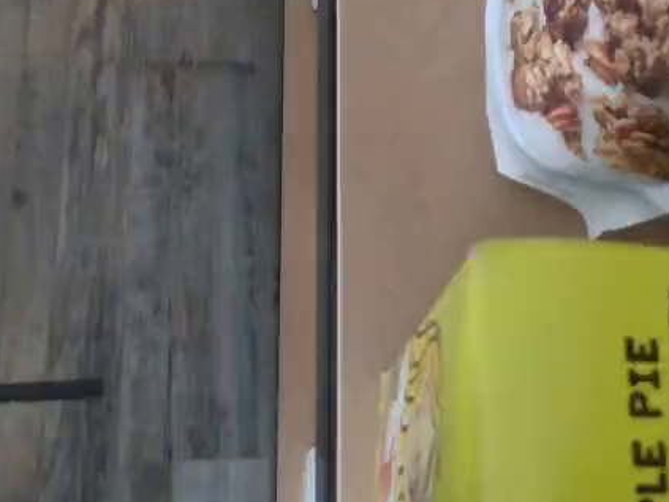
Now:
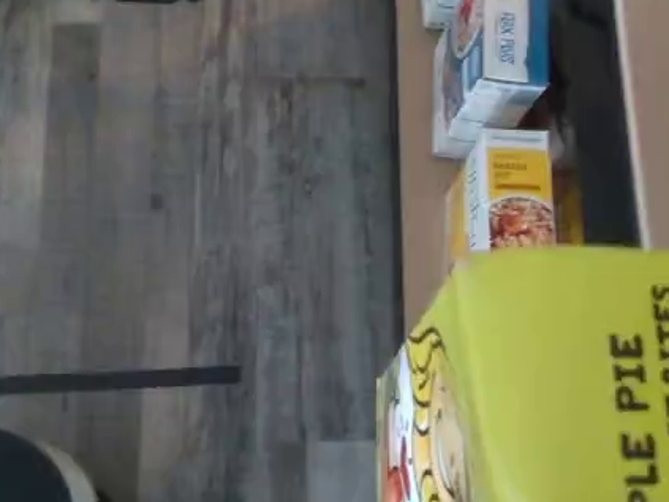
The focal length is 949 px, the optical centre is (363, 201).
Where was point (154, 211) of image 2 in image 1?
[15, 208]
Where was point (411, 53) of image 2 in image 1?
[299, 38]
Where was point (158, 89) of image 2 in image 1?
[25, 74]
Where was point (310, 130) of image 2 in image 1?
[192, 120]
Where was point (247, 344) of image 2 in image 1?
[113, 355]
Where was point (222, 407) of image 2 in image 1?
[81, 424]
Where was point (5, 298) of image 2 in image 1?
out of view
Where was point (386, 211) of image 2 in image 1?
[273, 209]
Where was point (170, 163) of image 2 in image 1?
[34, 156]
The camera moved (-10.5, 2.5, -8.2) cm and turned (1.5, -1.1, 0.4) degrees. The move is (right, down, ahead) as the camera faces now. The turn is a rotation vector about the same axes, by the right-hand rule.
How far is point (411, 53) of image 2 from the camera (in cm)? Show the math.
In image 1: (299, 38)
Lens distortion: small
Without the rotation = (299, 38) rotated by (-1.5, 1.1, -0.4) degrees = (316, 64)
Disparity in x = 316 - 411 = -95 px
Pixels from centre = 316 - 363 = -47 px
Depth = (focal length · move right - pixels from centre · move ahead) / disparity = (949 · (-10.5) - (-47) · (-8.2)) / (-95) = (-9964.5 - 385.4) / (-95) = -10349.9 / (-95) = 108.9 cm
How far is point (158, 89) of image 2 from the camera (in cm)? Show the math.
In image 1: (25, 74)
Lens distortion: small
Without the rotation = (25, 74) rotated by (-1.5, 1.1, -0.4) degrees = (46, 102)
Disparity in x = 46 - 158 = -112 px
Pixels from centre = 46 - 363 = -317 px
Depth = (focal length · move right - pixels from centre · move ahead) / disparity = (949 · (-10.5) - (-317) · (-8.2)) / (-112) = (-9964.5 - 2599.4) / (-112) = -12563.9 / (-112) = 112.2 cm
